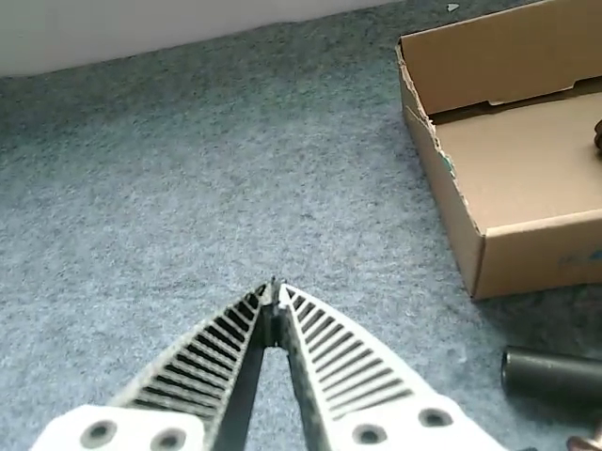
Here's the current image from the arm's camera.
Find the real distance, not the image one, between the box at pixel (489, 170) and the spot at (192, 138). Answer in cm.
A string stretched from the box at pixel (489, 170) to the spot at (192, 138) would measure 21.9 cm.
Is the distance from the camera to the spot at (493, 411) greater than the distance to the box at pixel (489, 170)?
No
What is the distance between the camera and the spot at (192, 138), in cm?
The depth of the spot at (192, 138) is 33.7 cm.
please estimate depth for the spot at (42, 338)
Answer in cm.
The spot at (42, 338) appears at a camera distance of 24.7 cm.
